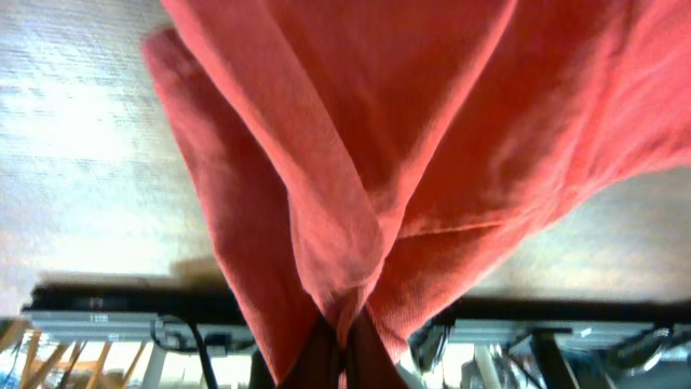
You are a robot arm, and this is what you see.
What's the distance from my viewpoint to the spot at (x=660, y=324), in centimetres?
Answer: 34.1
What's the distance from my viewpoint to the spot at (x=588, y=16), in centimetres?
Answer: 14.4
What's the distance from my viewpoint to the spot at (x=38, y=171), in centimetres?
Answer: 18.2
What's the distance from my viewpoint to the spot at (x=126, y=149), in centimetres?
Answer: 17.4
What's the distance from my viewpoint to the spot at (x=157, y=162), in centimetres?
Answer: 18.1
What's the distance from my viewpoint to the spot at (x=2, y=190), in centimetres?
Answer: 19.1
